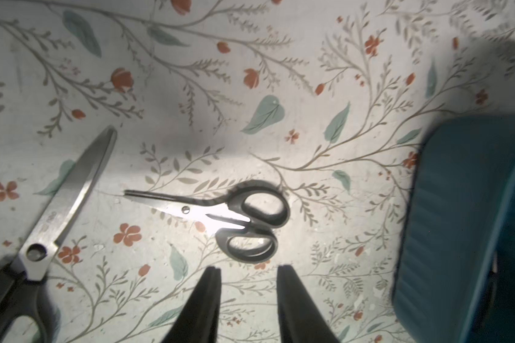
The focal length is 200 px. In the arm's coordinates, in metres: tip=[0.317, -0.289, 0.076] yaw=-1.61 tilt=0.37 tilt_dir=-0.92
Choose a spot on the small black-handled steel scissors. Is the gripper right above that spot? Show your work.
Small black-handled steel scissors: at (223, 218)
Going straight down, the gripper lands at: (223, 214)
Offset right in the image ≈ 0.000 m
Offset up in the image ≈ -0.003 m
Image right, in the arm's axes = (cos(yaw), sin(yaw)) = (cos(-1.61), sin(-1.61)) = (-0.039, -0.999)
Image up, in the arm's axes = (-sin(yaw), cos(yaw)) = (0.999, -0.039)
Move = offset right · image right + offset up · image up = 0.000 · (-0.039, -0.999) + (-0.003) · (0.999, -0.039) = (-0.003, 0.000) m
Goal = tip + move = (0.317, -0.289) + (-0.003, 0.000) = (0.314, -0.289) m
Distance to move = √((-0.003)² + 0.000²) = 0.003 m
Lined up (within 0.02 m)? 0.003 < 0.02, so yes
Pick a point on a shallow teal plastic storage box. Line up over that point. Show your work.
Shallow teal plastic storage box: at (460, 215)
Going straight down, the gripper lands at: (223, 214)
Offset right in the image ≈ 0.170 m
Offset up in the image ≈ -0.002 m
Image right, in the arm's axes = (cos(yaw), sin(yaw)) = (cos(-1.61), sin(-1.61)) = (-0.039, -0.999)
Image up, in the arm's axes = (-sin(yaw), cos(yaw)) = (0.999, -0.039)
Move = offset right · image right + offset up · image up = 0.170 · (-0.039, -0.999) + (-0.002) · (0.999, -0.039) = (-0.009, -0.170) m
Goal = tip + move = (0.317, -0.289) + (-0.009, -0.170) = (0.308, -0.459) m
Distance to move = √((-0.009)² + (-0.170)²) = 0.170 m
Already lined up (within 0.02 m)? 0.170 ≥ 0.02, so no
